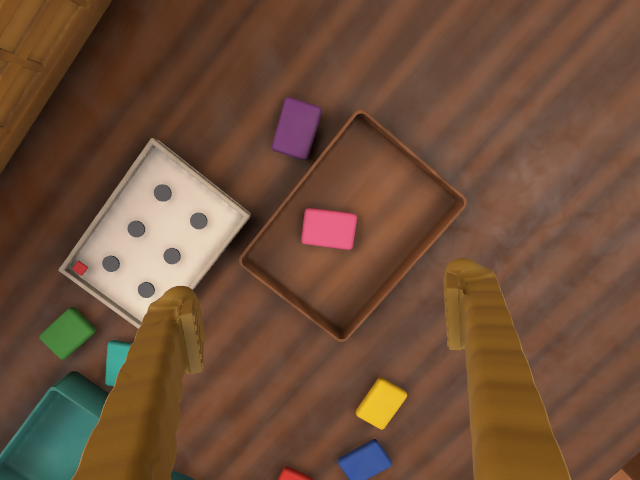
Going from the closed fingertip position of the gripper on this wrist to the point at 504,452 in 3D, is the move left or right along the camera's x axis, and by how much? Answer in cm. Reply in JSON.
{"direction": "right", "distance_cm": 3.9}

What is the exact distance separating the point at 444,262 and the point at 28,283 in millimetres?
520

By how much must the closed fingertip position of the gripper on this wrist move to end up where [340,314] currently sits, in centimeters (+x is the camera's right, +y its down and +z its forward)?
(2.4, 5.5, 25.0)

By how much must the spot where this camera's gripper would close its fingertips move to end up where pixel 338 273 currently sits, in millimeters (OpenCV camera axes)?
(21, 3, 241)

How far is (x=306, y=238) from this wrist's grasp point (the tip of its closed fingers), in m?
0.225

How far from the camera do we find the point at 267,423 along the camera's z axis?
51.7 cm

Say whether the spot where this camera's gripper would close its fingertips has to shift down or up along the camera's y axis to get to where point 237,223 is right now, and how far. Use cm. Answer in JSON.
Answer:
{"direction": "up", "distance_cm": 5.8}

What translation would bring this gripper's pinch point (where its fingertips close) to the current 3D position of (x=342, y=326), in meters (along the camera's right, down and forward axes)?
(0.027, 0.070, 0.252)

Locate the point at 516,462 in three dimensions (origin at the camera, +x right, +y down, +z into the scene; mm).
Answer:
(41, 46, 80)

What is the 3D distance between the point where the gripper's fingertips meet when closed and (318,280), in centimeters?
24.3

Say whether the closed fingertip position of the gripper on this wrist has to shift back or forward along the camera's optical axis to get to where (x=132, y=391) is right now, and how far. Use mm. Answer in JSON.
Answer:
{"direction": "back", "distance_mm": 105}

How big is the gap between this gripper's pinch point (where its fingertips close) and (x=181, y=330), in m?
0.081

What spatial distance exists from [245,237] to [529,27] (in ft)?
1.300

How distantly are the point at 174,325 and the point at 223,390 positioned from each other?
363mm

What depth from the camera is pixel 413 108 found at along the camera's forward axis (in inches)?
17.29

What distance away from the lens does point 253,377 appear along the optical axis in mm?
504

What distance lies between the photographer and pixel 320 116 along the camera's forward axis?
0.435m

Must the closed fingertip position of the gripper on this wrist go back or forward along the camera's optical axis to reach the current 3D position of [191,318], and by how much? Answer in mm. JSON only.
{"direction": "back", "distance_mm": 40}

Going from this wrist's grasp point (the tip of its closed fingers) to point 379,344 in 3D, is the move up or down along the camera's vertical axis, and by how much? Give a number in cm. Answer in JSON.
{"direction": "down", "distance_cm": 9.5}

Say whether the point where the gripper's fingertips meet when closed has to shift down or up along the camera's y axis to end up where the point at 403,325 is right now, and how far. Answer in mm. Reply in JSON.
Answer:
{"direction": "down", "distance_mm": 70}
